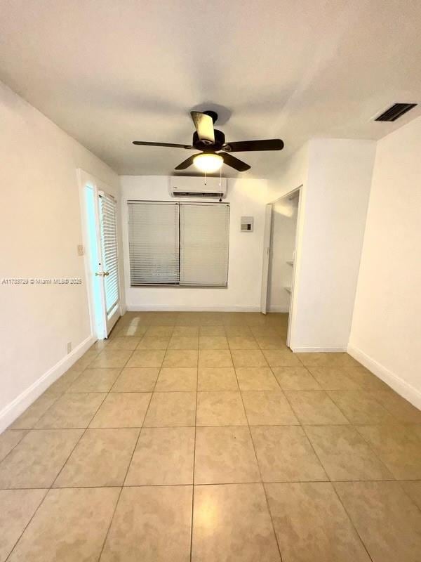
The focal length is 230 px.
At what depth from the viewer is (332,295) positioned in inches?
108

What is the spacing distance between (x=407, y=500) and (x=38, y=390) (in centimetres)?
269

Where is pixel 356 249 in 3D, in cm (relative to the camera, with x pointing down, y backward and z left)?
(-37, -265, -168)

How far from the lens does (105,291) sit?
3113 mm

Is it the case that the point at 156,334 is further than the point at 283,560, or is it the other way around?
the point at 156,334

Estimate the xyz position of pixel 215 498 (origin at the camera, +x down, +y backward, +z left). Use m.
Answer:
(1.18, -1.24, -0.03)

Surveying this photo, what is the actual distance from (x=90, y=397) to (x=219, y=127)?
2.75 metres

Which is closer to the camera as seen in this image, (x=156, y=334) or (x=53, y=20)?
(x=53, y=20)

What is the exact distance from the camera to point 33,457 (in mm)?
1461

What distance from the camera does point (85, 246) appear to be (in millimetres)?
2750

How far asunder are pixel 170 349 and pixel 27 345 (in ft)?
4.79

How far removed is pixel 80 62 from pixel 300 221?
230 centimetres

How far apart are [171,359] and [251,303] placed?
2.20 m

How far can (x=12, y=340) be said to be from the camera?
1.73 metres

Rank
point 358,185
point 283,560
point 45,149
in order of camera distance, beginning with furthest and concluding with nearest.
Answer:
1. point 358,185
2. point 45,149
3. point 283,560

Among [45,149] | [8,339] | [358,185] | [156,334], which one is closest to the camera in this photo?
[8,339]

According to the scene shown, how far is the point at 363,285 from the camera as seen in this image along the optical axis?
2.64 m

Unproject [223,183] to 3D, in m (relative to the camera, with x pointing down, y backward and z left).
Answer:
(-1.65, -3.88, -0.22)

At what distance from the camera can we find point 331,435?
167 centimetres

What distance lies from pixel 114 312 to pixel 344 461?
3.23 m

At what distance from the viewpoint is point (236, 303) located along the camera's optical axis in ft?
14.4

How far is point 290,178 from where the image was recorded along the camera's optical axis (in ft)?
9.79

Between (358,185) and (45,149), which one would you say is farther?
(358,185)
